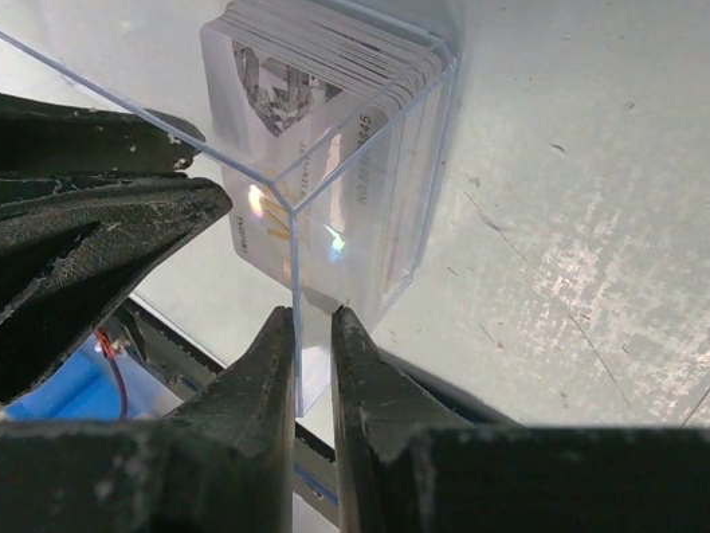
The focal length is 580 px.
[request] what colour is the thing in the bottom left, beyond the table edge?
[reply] bright blue
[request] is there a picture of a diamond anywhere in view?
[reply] yes, there's a diamond printed on the front card.
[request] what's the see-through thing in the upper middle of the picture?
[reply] a clear plastic box
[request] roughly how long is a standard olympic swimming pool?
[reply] 50 metres
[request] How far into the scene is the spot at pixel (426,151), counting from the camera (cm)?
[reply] About 14.6 cm from the camera.
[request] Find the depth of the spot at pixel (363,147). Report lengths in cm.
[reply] Roughly 12.6 cm.
